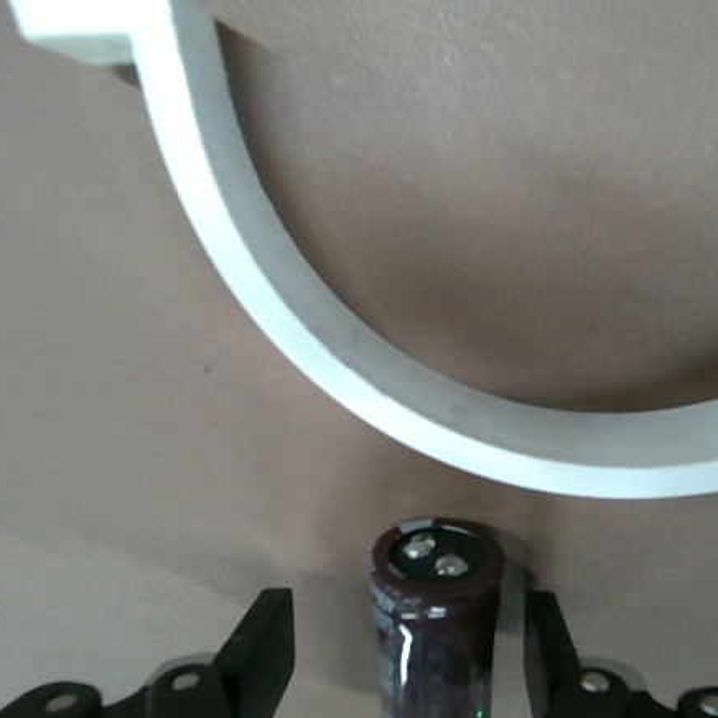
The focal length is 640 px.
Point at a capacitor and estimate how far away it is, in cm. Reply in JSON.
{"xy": [435, 568], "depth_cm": 13.7}
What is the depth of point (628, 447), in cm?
12.6
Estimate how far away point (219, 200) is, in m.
0.11
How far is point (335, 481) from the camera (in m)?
0.15
